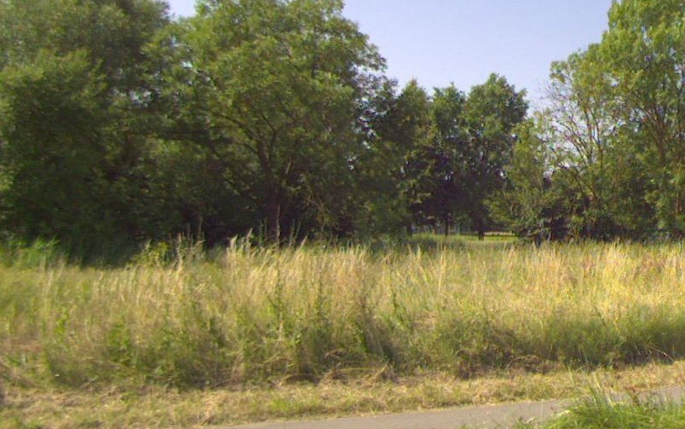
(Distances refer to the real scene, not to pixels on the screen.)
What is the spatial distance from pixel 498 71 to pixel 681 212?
3292 centimetres

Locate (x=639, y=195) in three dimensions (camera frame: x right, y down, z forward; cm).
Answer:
(1806, -110, 4898)

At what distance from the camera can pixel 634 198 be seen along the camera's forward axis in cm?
4905

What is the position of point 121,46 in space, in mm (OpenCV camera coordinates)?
(-9469, -7171, 40433)

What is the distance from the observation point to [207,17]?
3968 cm

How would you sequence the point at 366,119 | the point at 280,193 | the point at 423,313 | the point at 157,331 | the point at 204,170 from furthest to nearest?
1. the point at 366,119
2. the point at 280,193
3. the point at 204,170
4. the point at 423,313
5. the point at 157,331

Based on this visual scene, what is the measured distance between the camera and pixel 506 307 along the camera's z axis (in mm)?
10168

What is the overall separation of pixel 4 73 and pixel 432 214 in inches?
2031

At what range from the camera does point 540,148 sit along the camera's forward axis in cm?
4823

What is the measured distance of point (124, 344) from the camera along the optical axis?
9.61m

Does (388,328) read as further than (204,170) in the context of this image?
No

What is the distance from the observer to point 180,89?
123 feet

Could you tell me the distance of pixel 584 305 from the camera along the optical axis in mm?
10500

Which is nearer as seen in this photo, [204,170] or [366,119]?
[204,170]

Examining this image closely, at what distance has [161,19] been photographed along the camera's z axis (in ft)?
157

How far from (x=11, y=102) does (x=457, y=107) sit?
5019 centimetres

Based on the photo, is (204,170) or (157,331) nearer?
(157,331)

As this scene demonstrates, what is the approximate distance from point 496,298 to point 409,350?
1.35 metres

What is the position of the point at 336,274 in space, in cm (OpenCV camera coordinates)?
(-3, 67, 1000)

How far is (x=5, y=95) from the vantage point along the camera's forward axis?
3265 centimetres

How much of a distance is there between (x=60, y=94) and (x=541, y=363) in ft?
88.0

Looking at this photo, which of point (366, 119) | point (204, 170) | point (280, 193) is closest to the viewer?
point (204, 170)

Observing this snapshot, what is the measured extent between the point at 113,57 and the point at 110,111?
2923 mm
